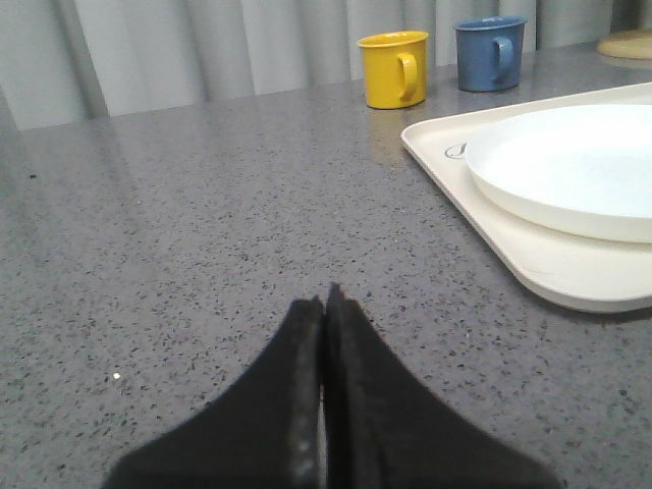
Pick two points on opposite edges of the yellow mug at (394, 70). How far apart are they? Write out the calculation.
True size ≈ 6.6 cm
Edges: (363, 74), (426, 66)
Size in pixels = √((426 − 363)² + (74 − 66)²) = 64 px
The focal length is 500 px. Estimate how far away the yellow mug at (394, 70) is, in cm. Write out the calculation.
Distance from the camera = focal length × true size ÷ size in pixels = 500 × 6.6 ÷ 64 = 51.6 cm
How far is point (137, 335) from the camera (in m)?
0.243
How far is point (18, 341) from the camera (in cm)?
25.1
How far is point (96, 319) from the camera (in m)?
0.259
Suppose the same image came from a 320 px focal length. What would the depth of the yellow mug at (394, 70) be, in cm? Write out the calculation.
Distance from the camera = focal length × true size ÷ size in pixels = 320 × 6.6 ÷ 64 = 33.0 cm
